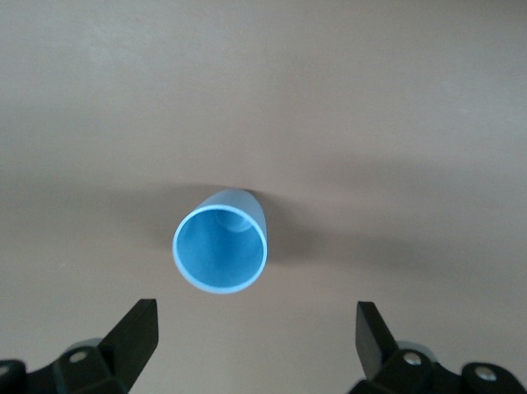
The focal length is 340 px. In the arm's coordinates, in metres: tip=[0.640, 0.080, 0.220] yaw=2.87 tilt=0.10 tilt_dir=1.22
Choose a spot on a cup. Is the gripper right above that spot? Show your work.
Cup: pixel (221, 238)
Going straight down, the gripper lands at: (272, 196)
Gap right in the picture: about -0.056 m
Gap up in the picture: about -0.042 m
Picture right, in the arm's axes = (cos(yaw), sin(yaw)) = (cos(2.87), sin(2.87)) = (-0.963, 0.268)
Picture up, in the arm's axes = (-sin(yaw), cos(yaw)) = (-0.268, -0.963)
Move = gap right * picture right + gap up * picture up = -0.056 * (-0.963, 0.268) + (-0.042) * (-0.268, -0.963) = (0.065, 0.025) m
Goal = tip + move = (0.640, 0.080) + (0.065, 0.025) = (0.705, 0.105) m
Length of the move = sqrt(0.065^2 + 0.025^2) = 0.070 m
Lined up (within 0.02 m)? 0.070 >= 0.02, so no
